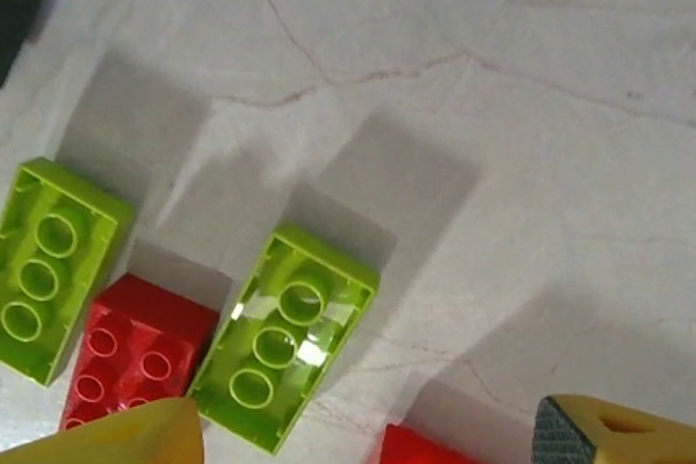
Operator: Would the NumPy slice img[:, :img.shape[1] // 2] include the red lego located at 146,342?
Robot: yes
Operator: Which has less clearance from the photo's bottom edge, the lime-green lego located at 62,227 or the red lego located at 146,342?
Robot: the red lego
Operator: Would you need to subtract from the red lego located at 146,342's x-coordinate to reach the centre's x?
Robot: no
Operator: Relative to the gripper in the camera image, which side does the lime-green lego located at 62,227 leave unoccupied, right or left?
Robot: right
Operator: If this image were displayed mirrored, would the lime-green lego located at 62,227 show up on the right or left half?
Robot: right
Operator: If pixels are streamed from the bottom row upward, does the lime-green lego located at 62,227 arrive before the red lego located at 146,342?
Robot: no
